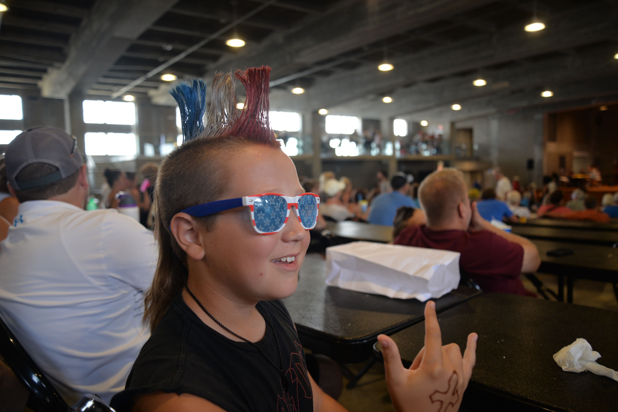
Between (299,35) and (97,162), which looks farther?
(97,162)

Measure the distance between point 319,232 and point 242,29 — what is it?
6353mm

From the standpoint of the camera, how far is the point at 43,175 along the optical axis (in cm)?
145

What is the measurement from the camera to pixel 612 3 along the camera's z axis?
6750mm

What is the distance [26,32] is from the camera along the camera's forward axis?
27.2 feet

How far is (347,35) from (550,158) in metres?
13.2

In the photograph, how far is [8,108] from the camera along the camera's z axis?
13.1 meters

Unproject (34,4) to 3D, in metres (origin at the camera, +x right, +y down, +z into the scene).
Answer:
(-4.64, -3.42, 6.78)

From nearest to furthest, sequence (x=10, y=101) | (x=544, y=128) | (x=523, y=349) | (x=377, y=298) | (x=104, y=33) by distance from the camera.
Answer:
1. (x=523, y=349)
2. (x=377, y=298)
3. (x=104, y=33)
4. (x=10, y=101)
5. (x=544, y=128)

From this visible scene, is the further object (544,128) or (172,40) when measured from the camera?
(544,128)

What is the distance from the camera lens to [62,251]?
49.3 inches

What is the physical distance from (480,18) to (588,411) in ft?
28.3

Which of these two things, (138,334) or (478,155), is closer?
(138,334)

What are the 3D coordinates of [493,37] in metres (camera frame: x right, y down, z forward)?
(4.01, -3.67, 8.72)

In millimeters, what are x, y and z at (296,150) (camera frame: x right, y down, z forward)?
(-430, -1938, 14039)

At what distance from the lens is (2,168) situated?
90.4 inches

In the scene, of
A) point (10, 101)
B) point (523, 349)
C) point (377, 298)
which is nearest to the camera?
point (523, 349)

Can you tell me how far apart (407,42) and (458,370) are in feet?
32.9

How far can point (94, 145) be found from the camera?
47.7 ft

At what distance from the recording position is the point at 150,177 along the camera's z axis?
1.12 meters

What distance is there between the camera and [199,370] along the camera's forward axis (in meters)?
0.70

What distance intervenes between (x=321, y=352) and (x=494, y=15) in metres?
8.79

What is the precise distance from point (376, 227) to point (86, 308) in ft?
10.8
